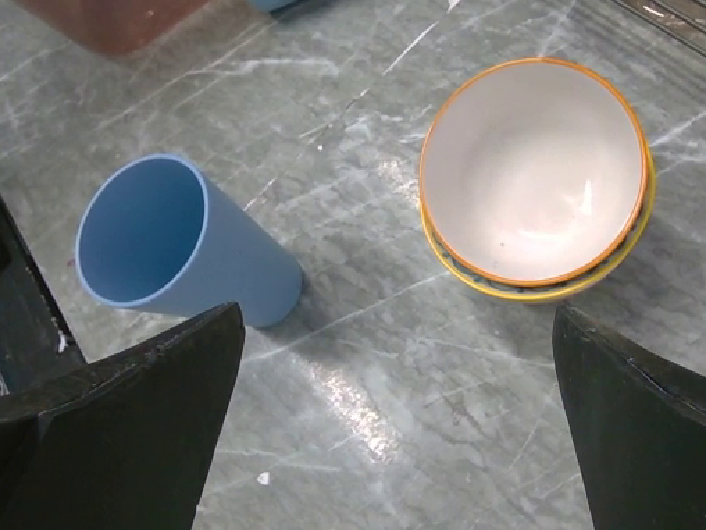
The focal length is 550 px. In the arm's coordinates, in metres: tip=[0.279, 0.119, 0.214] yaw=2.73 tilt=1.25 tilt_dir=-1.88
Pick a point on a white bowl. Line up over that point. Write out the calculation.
White bowl: at (534, 170)
Spot straight below the gripper: (506, 394)
Gap right in the image ≈ 0.032 m
Gap up in the image ≈ 0.111 m
Image right, in the arm's axes = (cos(yaw), sin(yaw)) = (cos(2.73), sin(2.73)) = (-0.916, 0.400)
Image up, in the arm's axes = (-sin(yaw), cos(yaw)) = (-0.400, -0.916)
Move = gap right × image right + gap up × image up = 0.032 × (-0.916, 0.400) + 0.111 × (-0.400, -0.916) = (-0.074, -0.089) m
Target = tip + move = (0.279, 0.119) + (-0.074, -0.089) = (0.205, 0.030) m
Length of the move = √((-0.074)² + (-0.089)²) = 0.116 m
Lined up before moving (within 0.02 m)? 0.116 ≥ 0.02, so no
